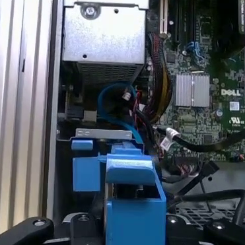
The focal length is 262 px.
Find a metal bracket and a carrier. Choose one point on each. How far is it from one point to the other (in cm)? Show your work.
Metal bracket: at (103, 134), depth ≈ 20.4 cm
Carrier: at (134, 219), depth ≈ 10.1 cm
Gap in the image plane ≈ 3.1 cm
Depth gap = 20.4 − 10.1 = 10.3 cm
Straight-line distance = √(gap in the image plane² + depth gap²) = √(3.1² + 10.3²) = 10.8 cm
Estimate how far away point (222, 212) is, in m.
0.323
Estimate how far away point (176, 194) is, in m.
0.333
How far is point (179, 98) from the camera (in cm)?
33.9
